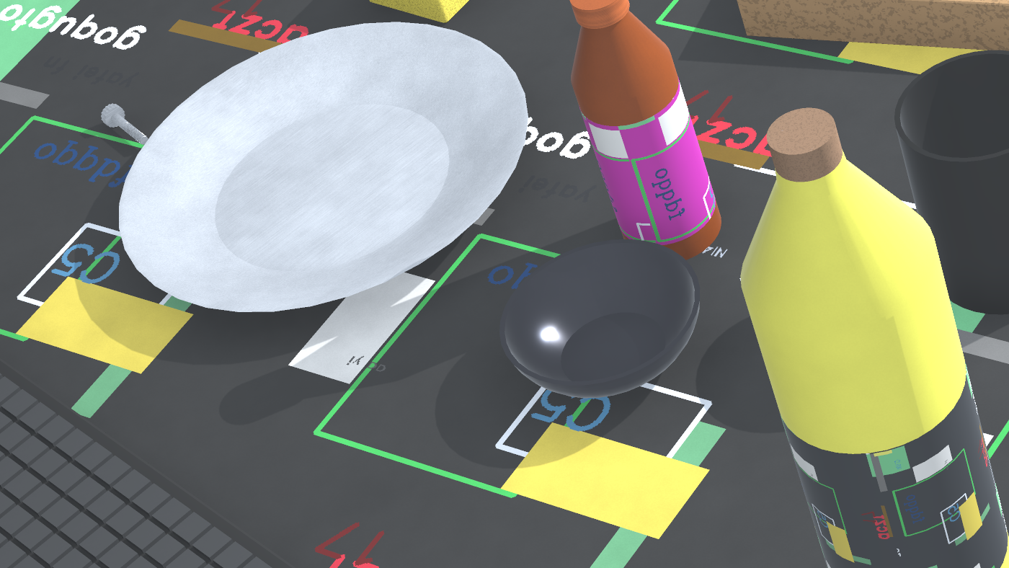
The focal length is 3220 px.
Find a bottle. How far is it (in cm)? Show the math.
Pixel: (868, 365)
Edges: (768, 372), (955, 325)
Size in pixels = sqrt((955 - 768)^2 + (372 - 325)^2) = 193 px
True size: about 8.6 cm
Depth = focal length * true size / size in pixels = 3220 * 8.6 / 193 = 143.5 cm
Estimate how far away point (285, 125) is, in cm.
199.5
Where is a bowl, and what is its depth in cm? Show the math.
Pixel: (601, 318)
Edges: (508, 357), (698, 281)
Size in pixels = sqrt((698 - 508)^2 + (357 - 281)^2) = 205 px
True size: about 11.1 cm
Depth = focal length * true size / size in pixels = 3220 * 11.1 / 205 = 174.4 cm
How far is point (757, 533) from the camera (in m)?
1.645
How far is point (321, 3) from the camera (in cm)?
208.7
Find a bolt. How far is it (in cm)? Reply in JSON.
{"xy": [117, 119], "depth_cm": 203.8}
